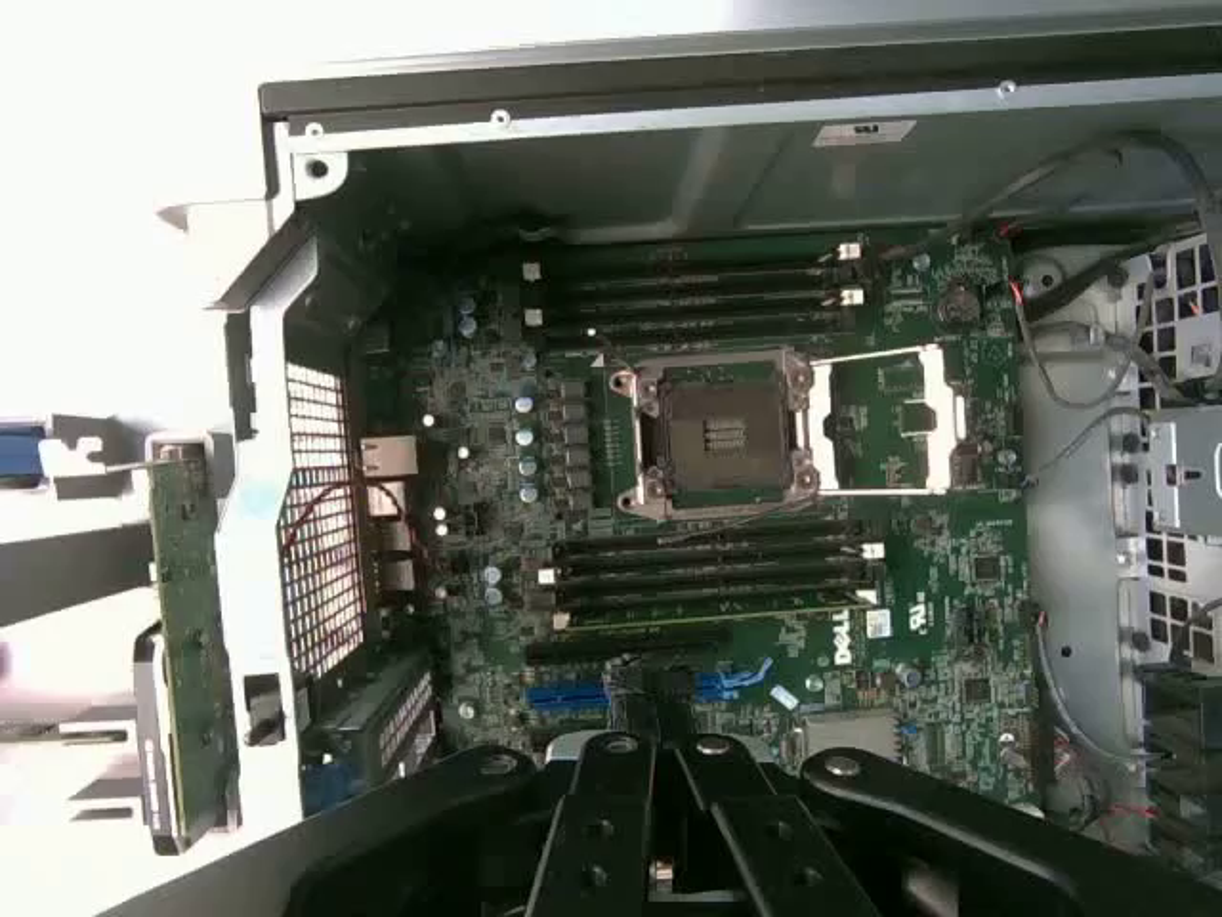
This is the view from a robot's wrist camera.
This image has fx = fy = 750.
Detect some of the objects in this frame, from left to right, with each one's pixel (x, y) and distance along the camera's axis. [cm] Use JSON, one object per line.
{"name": "green circuit board card", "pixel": [182, 505], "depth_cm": 30.3}
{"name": "metal bracket", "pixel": [314, 176], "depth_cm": 20.3}
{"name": "green computer motherboard", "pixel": [783, 470], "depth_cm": 35.1}
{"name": "metal bracket", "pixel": [949, 409], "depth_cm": 30.4}

